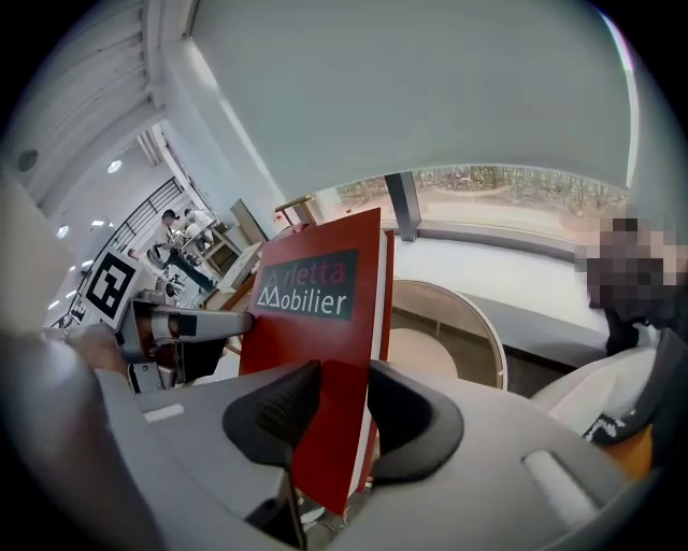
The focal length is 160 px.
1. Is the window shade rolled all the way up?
No, it's pulled partway down.
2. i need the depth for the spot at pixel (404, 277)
It's about 652 mm away.
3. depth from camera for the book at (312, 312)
129 mm or so.
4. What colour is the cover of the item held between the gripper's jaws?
Red.
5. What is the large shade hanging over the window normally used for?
It is used to block sunlight and give privacy.
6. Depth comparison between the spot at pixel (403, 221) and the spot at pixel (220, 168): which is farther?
The spot at pixel (220, 168).
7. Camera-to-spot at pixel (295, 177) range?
Roughly 887 mm from the viewpoint.
